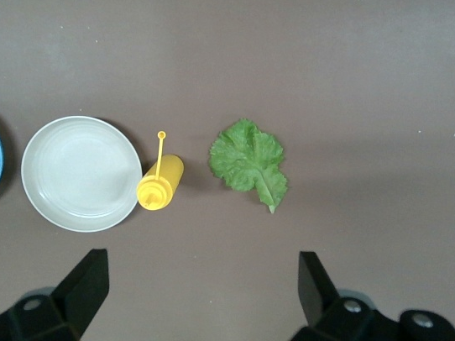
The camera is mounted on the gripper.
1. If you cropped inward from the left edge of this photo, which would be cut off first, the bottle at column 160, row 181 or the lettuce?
the bottle
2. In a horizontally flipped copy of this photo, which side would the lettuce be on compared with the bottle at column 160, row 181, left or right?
left
